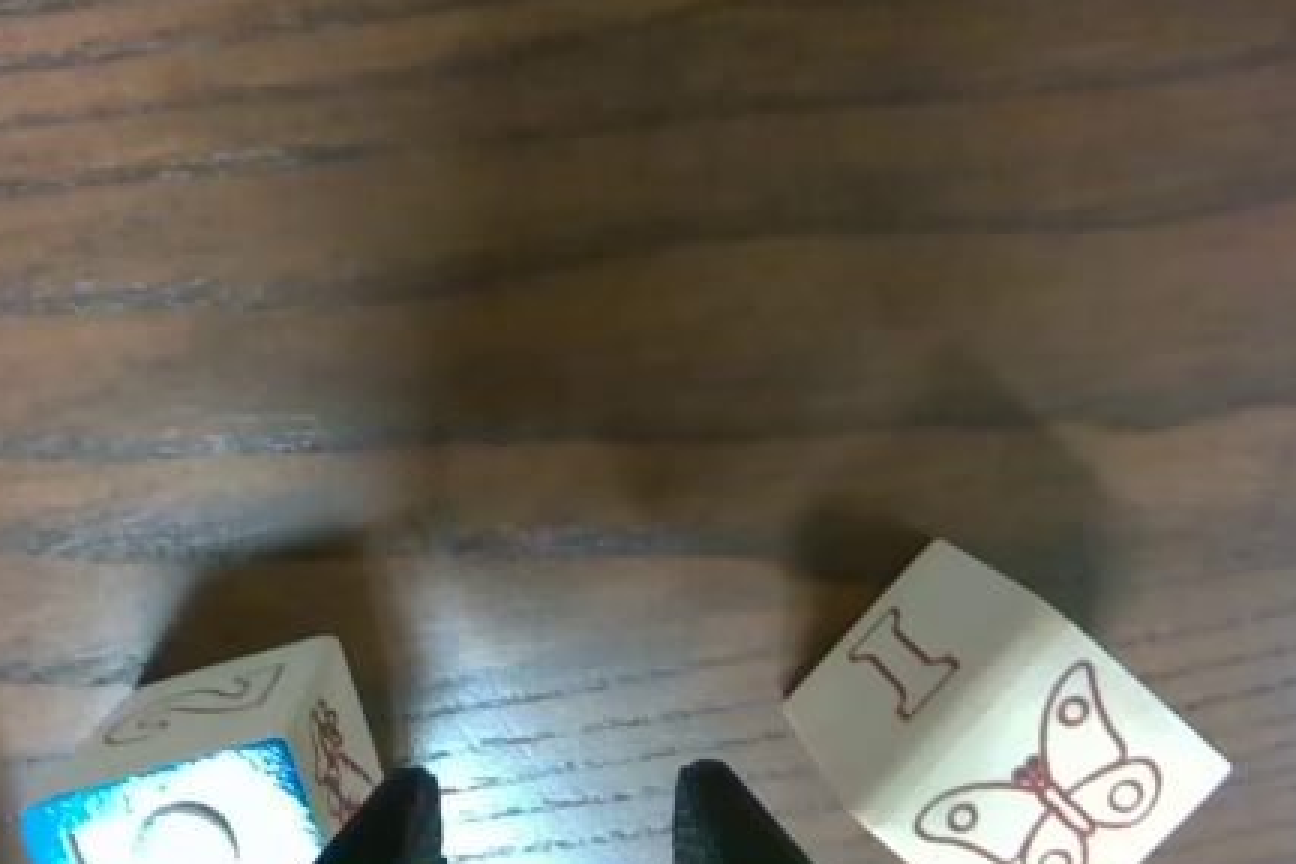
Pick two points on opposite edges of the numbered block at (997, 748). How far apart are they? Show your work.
Real size ≈ 2.9 cm
Edge pixels: (901, 854), (1093, 643)
Size in the image = sqrt((1093 - 901)^2 + (854 - 643)^2) = 285 px
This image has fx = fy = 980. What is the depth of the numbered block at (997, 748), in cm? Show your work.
Distance from the camera = focal length * real size / size in the image = 980 * 2.9 / 285 = 10.0 cm
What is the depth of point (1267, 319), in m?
0.123
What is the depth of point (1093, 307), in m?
0.122
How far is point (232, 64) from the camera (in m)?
0.114
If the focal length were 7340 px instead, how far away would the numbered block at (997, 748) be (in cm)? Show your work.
Distance from the camera = focal length * real size / size in the image = 7340 * 2.9 / 285 = 74.7 cm
